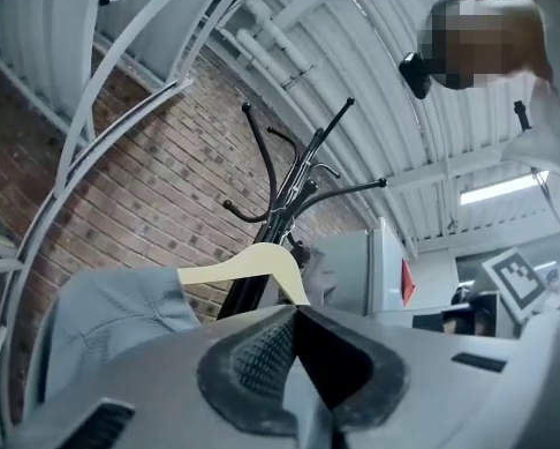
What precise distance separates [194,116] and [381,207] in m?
2.072

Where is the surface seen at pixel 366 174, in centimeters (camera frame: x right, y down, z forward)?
(86.5, -49.5, 157.4)

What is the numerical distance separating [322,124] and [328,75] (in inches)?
19.39

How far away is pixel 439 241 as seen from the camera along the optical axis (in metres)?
2.363

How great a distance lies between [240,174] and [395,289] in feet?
2.877

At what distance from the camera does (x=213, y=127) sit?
84.7 centimetres

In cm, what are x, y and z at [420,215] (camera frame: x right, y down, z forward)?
(214.0, -12.9, 220.1)

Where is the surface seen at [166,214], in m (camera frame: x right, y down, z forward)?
(-0.453, -0.039, 0.634)

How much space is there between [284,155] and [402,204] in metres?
1.969

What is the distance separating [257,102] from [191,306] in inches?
52.81

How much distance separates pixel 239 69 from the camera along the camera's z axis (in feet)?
3.438

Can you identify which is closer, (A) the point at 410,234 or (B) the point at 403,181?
(B) the point at 403,181

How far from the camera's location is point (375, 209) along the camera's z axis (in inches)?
75.61

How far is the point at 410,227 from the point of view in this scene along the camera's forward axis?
2.507m

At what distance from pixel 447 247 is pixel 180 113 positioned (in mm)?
3816

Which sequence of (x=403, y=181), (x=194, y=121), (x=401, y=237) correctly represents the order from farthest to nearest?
(x=401, y=237) → (x=403, y=181) → (x=194, y=121)

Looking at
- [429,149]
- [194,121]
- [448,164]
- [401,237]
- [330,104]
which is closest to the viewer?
[194,121]

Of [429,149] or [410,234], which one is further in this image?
[410,234]

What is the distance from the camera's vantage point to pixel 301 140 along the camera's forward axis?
1.431m

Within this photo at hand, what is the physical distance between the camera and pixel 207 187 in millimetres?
779

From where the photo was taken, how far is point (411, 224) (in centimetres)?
242.1

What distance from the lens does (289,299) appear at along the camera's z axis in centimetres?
25.5

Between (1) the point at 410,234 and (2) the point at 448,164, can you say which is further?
(1) the point at 410,234
